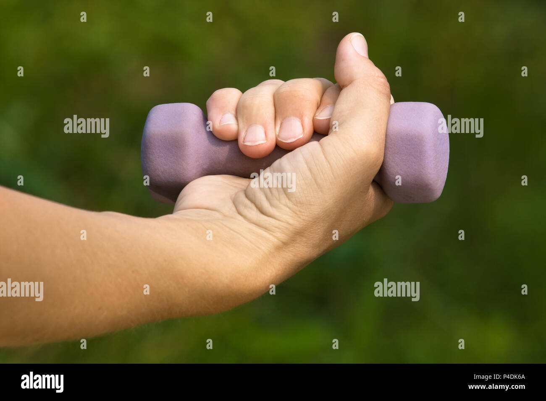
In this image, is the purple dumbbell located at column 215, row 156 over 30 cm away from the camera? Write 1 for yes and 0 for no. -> 1
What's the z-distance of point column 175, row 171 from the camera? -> 54.1 cm.
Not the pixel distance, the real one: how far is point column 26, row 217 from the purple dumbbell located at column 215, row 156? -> 16.0 cm.
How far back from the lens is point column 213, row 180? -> 53.5 cm.
